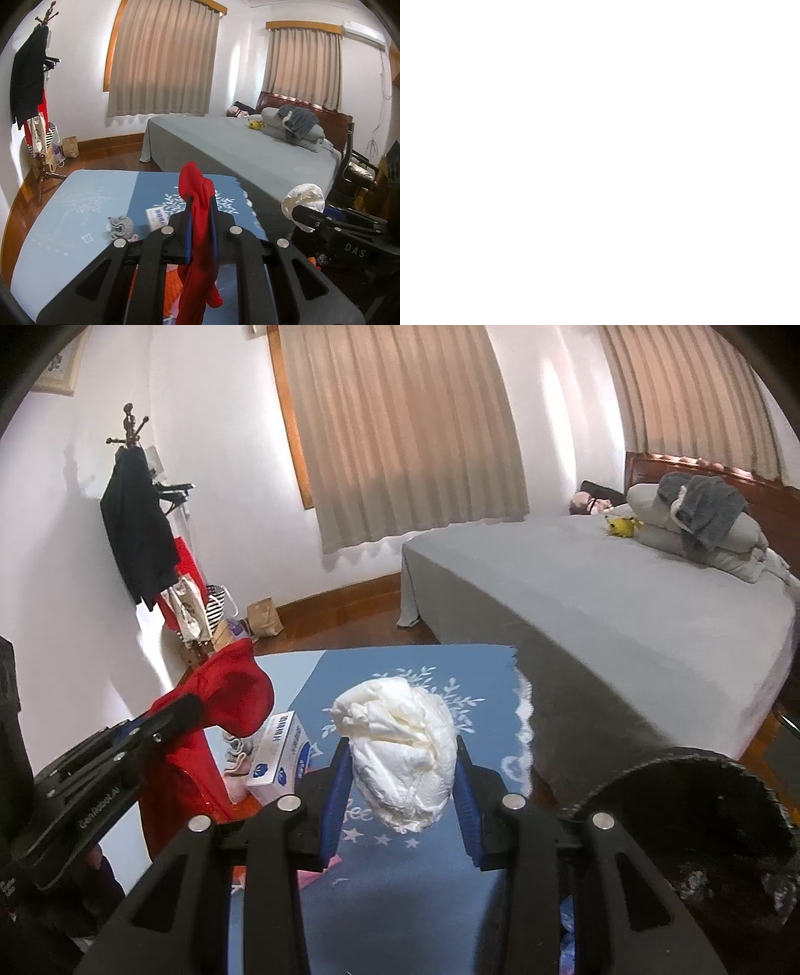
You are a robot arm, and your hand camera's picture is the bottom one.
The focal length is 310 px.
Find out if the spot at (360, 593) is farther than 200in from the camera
No
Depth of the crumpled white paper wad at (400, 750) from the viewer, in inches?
Roughly 4.1in
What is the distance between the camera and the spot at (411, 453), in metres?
Roughly 1.778m
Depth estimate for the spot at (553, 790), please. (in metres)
Roughly 0.683m
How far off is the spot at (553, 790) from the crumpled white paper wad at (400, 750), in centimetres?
Roughly 76.0cm
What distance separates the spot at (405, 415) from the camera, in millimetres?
Roughly 1624mm
